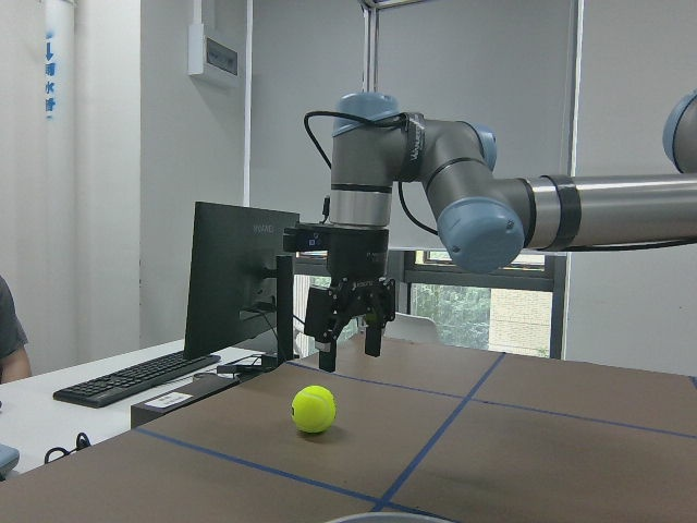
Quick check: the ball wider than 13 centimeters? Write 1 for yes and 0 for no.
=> 0
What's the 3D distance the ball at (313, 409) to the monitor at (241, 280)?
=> 48.7 centimeters
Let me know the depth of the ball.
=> 72.2 centimeters
